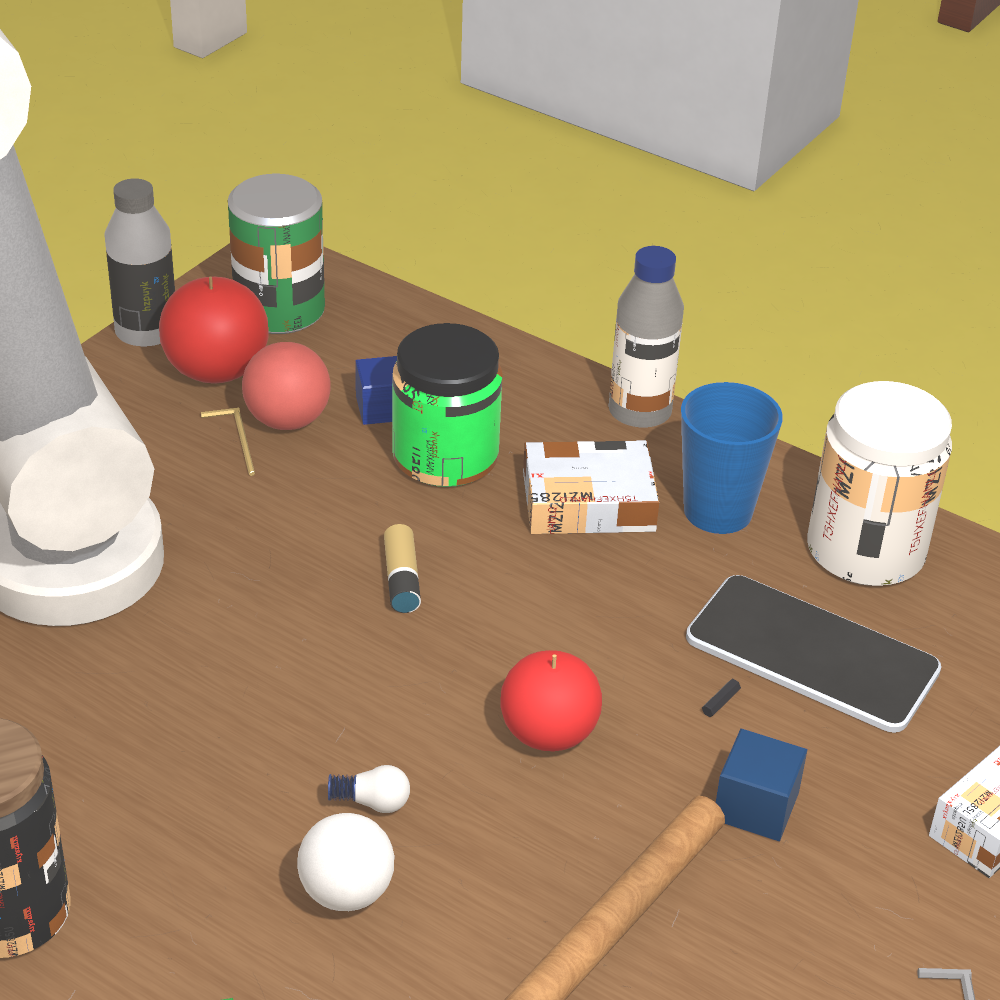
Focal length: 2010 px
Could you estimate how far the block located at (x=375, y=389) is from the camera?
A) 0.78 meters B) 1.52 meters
B) 1.52 meters
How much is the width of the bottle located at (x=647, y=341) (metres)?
0.05 meters
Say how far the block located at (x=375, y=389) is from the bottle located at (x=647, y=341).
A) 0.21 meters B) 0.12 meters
A) 0.21 meters
